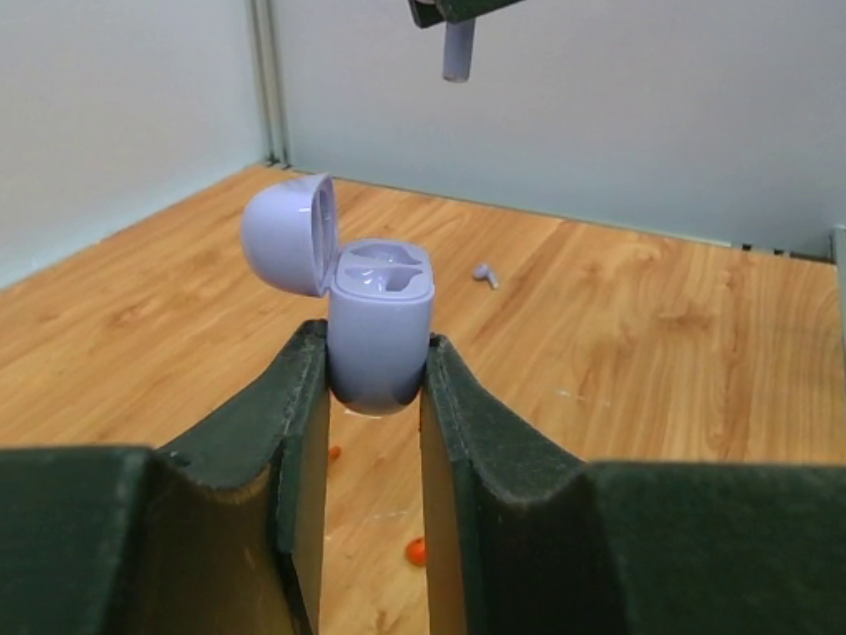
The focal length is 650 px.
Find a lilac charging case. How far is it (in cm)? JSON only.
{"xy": [378, 287], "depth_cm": 12.1}
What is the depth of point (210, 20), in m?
0.847
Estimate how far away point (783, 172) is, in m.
0.683
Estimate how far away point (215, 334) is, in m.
0.552
